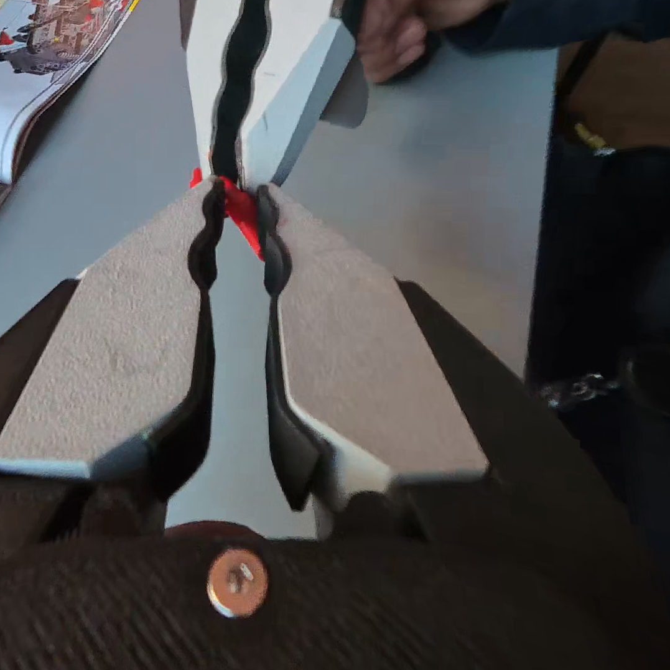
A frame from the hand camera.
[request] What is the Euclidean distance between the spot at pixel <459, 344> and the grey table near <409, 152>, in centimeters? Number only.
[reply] 17.0
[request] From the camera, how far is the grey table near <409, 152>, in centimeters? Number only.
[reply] 23.4
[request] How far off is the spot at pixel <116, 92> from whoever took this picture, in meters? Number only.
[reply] 0.233
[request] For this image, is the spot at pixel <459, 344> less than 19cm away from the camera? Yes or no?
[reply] yes
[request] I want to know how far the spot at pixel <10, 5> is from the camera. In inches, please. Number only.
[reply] 9.7
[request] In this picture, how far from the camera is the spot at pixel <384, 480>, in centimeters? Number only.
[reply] 7.0
